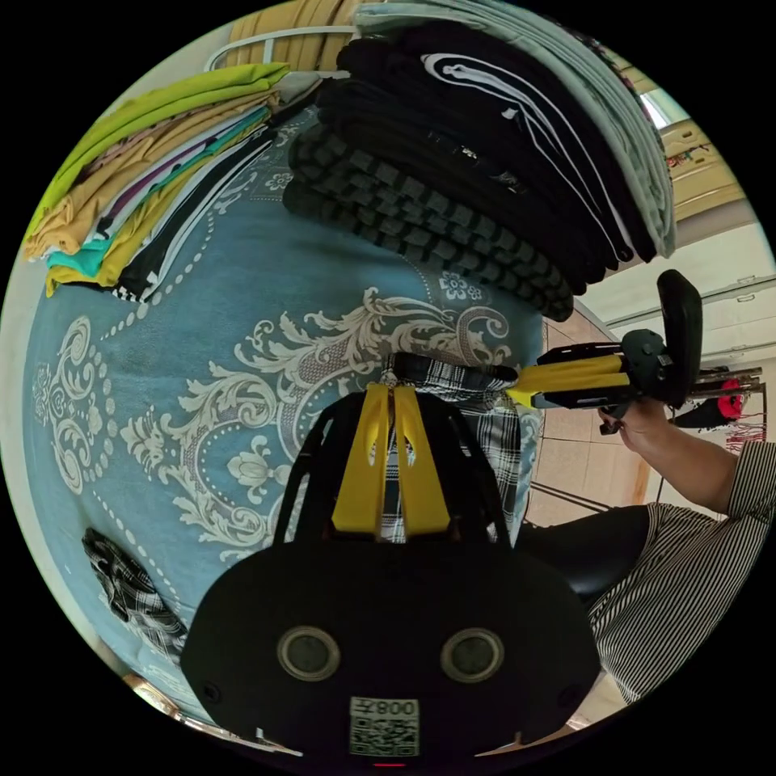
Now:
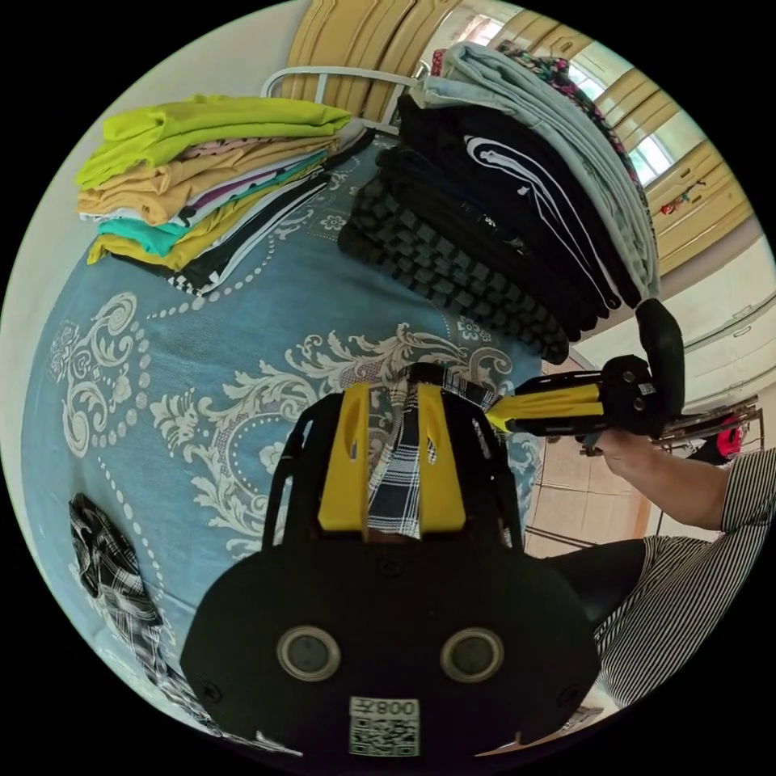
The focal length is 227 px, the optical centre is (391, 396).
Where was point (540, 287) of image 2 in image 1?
[539, 233]
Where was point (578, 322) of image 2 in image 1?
[584, 274]
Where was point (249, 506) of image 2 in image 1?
[230, 519]
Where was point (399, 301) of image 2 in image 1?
[364, 261]
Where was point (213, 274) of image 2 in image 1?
[151, 275]
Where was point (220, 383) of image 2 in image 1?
[175, 396]
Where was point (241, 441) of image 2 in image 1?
[207, 456]
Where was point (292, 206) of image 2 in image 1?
[232, 173]
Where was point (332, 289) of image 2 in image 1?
[281, 261]
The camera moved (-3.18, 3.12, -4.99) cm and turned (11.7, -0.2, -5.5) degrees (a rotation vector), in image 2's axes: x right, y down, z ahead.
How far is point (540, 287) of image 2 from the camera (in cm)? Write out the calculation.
Same point in image 1: (539, 233)
Lens distortion: too large to triangulate
Estimated depth ≈ 29.0 cm
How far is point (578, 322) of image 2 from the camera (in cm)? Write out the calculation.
Same point in image 1: (584, 274)
Lens distortion: too large to triangulate
Estimated depth ≈ 32.8 cm
